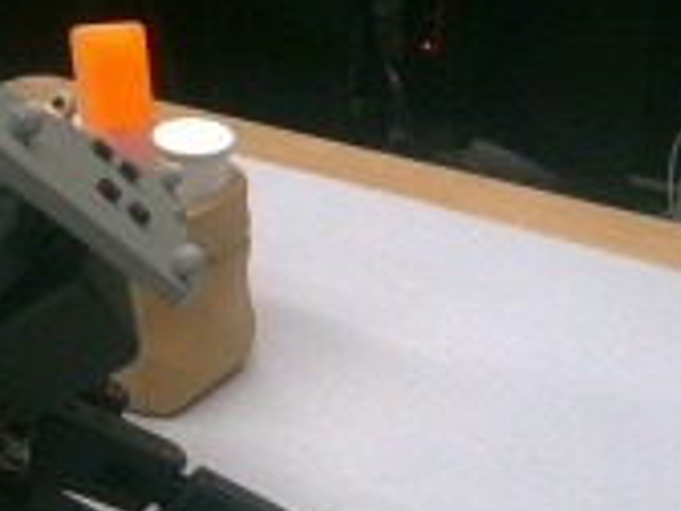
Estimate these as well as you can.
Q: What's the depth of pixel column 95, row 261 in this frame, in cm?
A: 15.2 centimeters
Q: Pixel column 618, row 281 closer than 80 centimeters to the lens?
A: Yep
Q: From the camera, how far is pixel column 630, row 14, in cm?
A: 172.7 centimeters
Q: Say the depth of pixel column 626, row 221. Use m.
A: 0.515 meters
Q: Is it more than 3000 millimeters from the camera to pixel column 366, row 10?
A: Nope
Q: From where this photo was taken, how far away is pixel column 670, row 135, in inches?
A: 72.1 inches
